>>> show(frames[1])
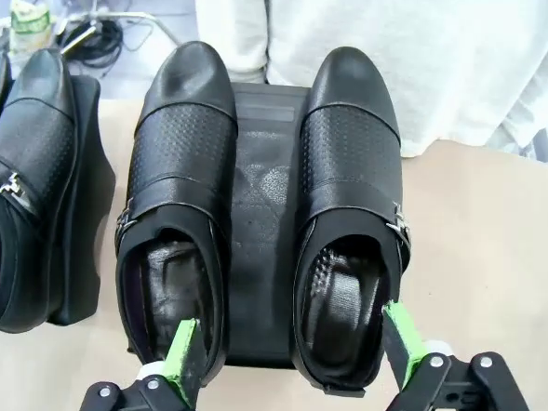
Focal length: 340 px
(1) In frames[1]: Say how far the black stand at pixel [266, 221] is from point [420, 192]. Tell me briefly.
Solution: It's about 22.1 cm.
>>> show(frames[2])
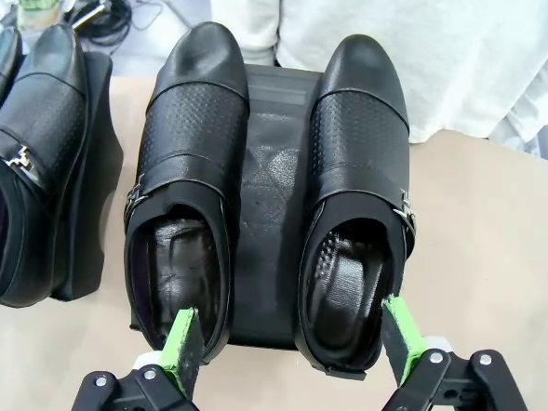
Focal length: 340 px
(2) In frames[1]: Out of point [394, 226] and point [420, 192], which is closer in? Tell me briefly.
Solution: It's point [394, 226].
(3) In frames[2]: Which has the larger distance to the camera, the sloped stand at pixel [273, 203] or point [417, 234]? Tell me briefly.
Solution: Probably point [417, 234].
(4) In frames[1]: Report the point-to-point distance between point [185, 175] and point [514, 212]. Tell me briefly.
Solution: I'd say 44.3 cm.
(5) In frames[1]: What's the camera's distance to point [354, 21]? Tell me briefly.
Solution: I'd say 29.9 cm.
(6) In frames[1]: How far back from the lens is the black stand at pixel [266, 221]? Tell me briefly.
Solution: It's 28.1 cm away.
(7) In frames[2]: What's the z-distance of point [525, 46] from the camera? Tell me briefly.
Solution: Looks like 26.7 cm.
